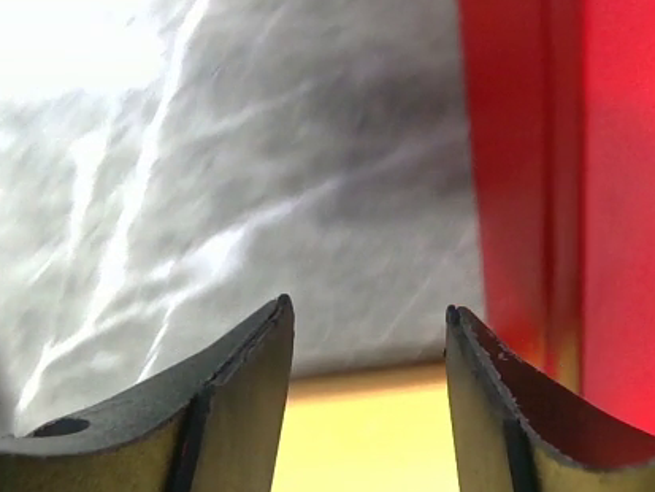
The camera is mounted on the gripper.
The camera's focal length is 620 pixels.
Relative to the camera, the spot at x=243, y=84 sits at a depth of 156 millimetres.
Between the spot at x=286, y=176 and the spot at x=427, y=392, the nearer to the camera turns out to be the spot at x=286, y=176.
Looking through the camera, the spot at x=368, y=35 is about 151 millimetres away.
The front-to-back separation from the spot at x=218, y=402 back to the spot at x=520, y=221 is 94 millimetres.
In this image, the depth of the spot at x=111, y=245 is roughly 178 millimetres.
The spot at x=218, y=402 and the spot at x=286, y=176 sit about 90 millimetres from each other.
